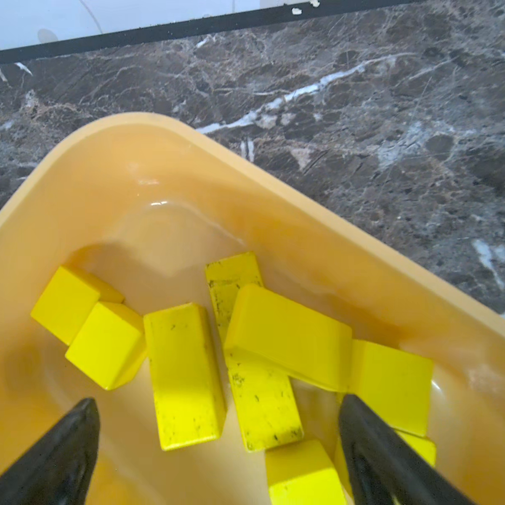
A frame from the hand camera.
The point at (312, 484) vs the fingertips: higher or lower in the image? Lower.
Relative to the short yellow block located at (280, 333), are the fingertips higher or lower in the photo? Lower.
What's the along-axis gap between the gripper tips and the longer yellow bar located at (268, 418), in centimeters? 2.7
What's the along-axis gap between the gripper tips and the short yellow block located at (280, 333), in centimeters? 4.2
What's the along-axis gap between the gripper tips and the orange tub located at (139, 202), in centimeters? 10.5
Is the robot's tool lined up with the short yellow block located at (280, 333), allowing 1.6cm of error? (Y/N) N.
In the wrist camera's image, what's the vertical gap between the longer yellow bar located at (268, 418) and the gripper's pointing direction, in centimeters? down 4.3
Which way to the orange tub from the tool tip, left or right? left
